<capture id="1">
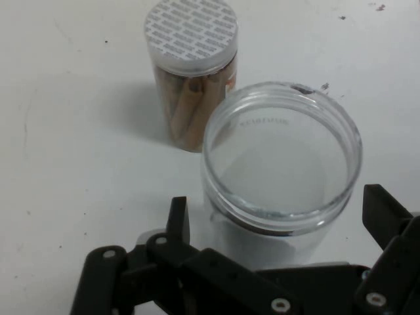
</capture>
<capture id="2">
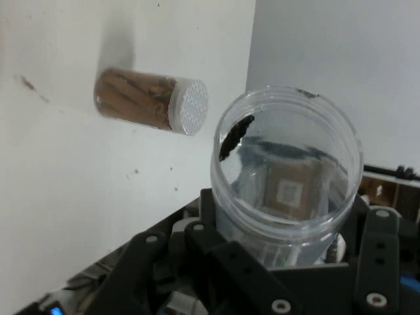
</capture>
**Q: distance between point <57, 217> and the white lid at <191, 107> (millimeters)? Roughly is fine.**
198 millimetres

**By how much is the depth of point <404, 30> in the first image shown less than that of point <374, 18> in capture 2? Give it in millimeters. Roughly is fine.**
594 millimetres

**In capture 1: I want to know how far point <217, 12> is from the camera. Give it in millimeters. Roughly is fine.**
275 millimetres

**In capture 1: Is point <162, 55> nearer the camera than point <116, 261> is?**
no

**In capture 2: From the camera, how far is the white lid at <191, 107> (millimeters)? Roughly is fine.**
440 millimetres

